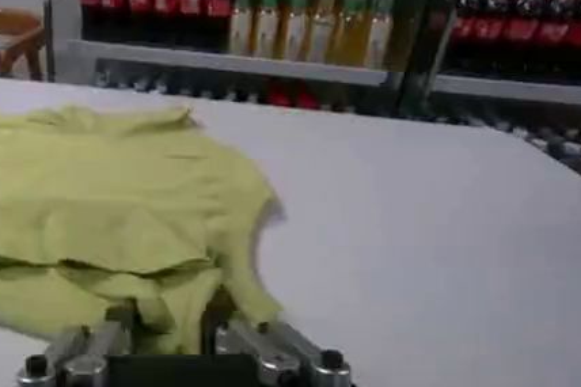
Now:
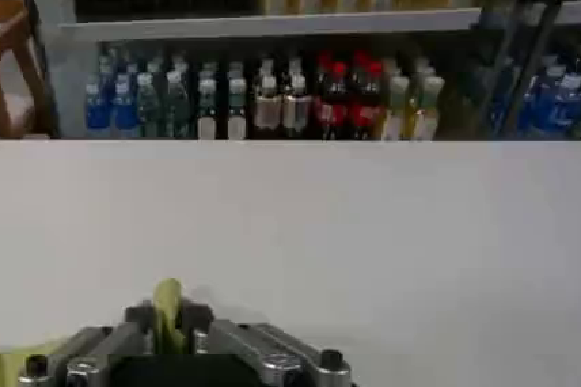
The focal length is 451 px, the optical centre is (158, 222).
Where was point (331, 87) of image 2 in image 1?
hidden
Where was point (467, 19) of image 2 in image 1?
[377, 79]
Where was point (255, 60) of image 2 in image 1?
[222, 90]
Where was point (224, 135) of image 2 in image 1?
hidden
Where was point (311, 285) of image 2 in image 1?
[198, 143]
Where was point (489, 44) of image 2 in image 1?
[392, 100]
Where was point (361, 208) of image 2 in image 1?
[237, 125]
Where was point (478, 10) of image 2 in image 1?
[385, 73]
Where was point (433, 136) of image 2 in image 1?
hidden
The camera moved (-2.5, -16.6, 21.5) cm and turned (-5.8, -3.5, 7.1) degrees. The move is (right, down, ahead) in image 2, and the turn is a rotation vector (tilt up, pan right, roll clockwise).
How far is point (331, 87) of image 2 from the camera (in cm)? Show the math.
In image 1: hidden, so can't triangulate
Depth by eye ≈ 102.4 cm
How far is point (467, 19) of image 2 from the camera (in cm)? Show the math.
In image 1: (377, 79)
Lens distortion: small
With the camera's turn undone = (377, 79) rotated by (5.8, 3.5, -7.1) degrees = (398, -9)
Shift in x = 398 − 467 = -69 px
Pixels from centre = 398 − 158 = 240 px
Depth = (focal length × move right − pixels from centre × move ahead) / shift = (451 × (-2.5) − 240 × 21.5) / (-69) = (-1127.5 − 5160) / (-69) = -6287.5 / (-69) = 91.1 cm
